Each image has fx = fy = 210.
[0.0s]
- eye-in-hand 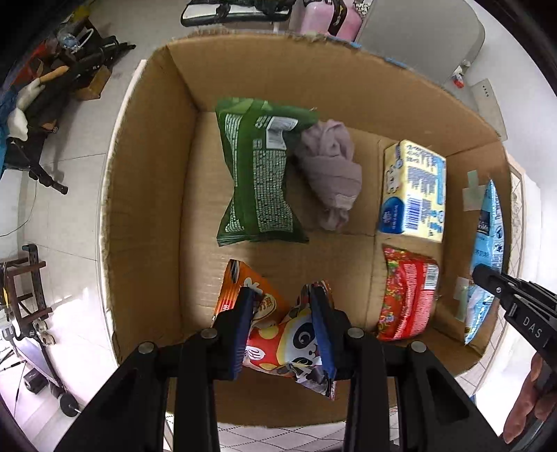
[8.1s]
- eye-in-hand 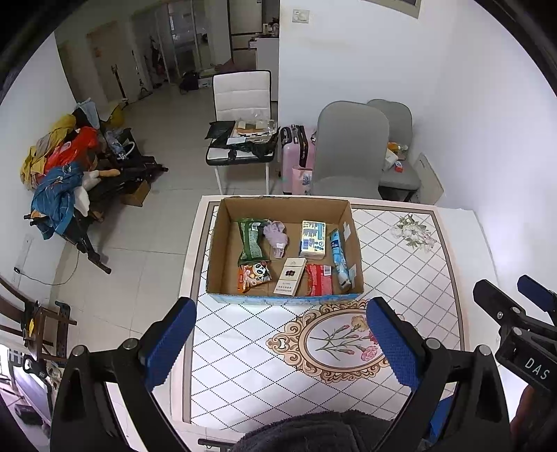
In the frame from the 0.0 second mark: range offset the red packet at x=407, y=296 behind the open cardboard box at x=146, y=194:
0.057 m.
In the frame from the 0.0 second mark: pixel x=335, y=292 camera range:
0.210 m.
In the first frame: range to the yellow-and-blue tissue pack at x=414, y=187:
0.163 m.
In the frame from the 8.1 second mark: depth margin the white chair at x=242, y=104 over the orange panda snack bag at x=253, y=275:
0.771 m.
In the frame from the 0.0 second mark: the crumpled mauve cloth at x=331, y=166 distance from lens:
0.163 m.
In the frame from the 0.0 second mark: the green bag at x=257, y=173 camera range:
0.139 m.
